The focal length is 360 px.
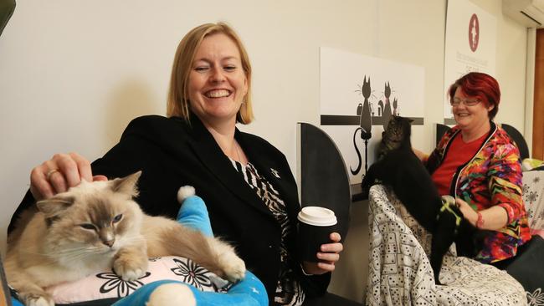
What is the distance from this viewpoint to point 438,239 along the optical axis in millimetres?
1349

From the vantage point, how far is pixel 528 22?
3.94m

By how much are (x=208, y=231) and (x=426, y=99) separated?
2.31m

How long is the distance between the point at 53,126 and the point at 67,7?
1.03 feet

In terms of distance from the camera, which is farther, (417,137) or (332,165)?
(417,137)

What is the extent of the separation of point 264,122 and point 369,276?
753 mm

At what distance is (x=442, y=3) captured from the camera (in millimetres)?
2562

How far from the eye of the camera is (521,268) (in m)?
1.53

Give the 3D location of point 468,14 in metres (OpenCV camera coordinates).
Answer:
(1.57, -1.11, 2.85)

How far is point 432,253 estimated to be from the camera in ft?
4.48

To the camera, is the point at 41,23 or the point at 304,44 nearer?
the point at 41,23

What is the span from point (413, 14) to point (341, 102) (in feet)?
3.19

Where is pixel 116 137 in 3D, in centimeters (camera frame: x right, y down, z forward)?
(-46, -5, 106)

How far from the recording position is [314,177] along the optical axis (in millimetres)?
1578

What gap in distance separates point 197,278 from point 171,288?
139 mm

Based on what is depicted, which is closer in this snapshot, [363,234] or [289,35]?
[289,35]

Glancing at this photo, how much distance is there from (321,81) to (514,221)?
3.48ft

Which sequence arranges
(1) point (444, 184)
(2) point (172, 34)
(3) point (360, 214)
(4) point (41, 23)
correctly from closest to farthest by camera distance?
(4) point (41, 23) → (2) point (172, 34) → (1) point (444, 184) → (3) point (360, 214)

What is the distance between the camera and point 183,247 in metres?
0.53

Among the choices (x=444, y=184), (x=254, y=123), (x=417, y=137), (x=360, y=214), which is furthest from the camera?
(x=417, y=137)

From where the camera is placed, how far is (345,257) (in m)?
1.99

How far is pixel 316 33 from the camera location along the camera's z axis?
1.70m

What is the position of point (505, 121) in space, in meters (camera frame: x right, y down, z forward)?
(2.45, -0.33, 3.73)
